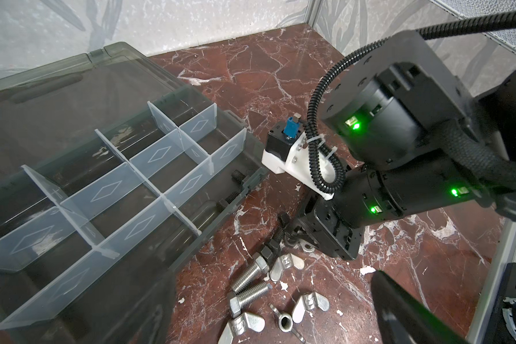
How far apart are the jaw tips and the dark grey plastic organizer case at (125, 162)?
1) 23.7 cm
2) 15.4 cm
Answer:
1
